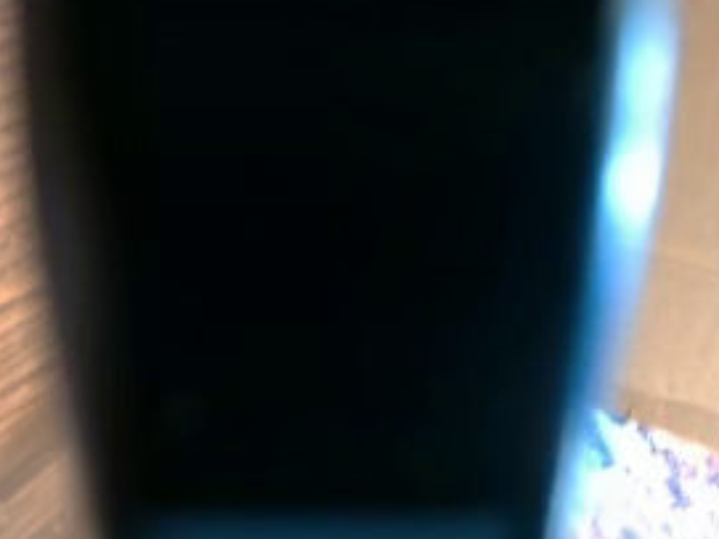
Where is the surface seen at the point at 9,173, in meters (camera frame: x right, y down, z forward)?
(-0.100, -0.027, 0.241)

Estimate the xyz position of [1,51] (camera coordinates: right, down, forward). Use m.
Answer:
(-0.095, -0.058, 0.222)

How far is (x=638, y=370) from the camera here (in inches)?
42.11

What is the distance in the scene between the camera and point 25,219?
0.832ft

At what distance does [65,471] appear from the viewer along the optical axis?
1.054 feet

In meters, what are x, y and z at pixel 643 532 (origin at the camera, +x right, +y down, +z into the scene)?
(0.365, 0.337, 1.147)

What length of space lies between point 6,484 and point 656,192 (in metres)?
0.84

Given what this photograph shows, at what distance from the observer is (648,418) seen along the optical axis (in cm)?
108.7

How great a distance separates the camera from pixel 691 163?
0.96m

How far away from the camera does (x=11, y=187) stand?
24.4 centimetres

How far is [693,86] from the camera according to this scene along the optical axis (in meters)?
0.93

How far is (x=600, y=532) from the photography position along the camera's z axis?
116.9 cm

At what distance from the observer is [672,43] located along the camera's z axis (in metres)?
0.92
